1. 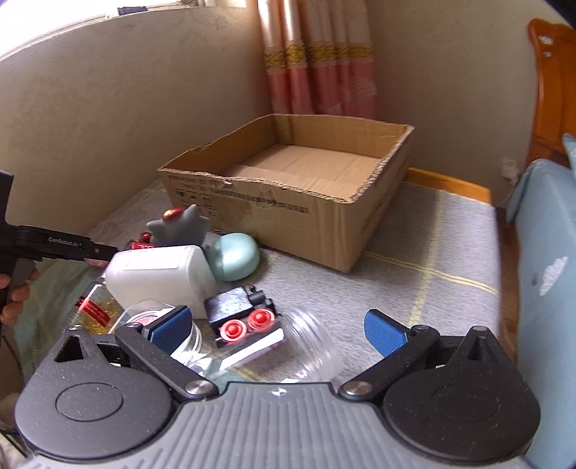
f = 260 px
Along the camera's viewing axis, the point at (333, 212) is 19.8 cm out.
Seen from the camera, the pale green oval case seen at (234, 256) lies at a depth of 24.7 cm.
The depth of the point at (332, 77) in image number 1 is 66.4 cm.
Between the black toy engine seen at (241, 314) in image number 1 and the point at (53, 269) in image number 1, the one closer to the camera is the black toy engine seen at (241, 314) in image number 1.
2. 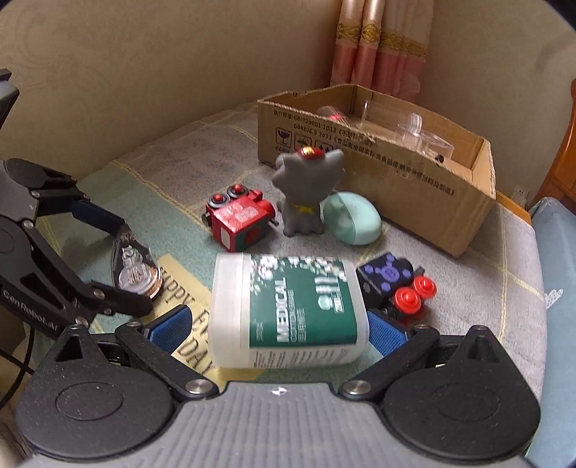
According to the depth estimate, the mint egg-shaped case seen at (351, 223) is 21.6 cm from the camera.
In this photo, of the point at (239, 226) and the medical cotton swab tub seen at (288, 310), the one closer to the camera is the medical cotton swab tub seen at (288, 310).
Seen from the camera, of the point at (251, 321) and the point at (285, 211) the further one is the point at (285, 211).
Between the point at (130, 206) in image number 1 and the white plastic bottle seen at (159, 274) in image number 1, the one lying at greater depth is the point at (130, 206) in image number 1.
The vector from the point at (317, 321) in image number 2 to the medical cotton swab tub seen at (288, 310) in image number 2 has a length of 1.6 cm.
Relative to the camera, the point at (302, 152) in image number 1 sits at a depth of 43.5 cm.
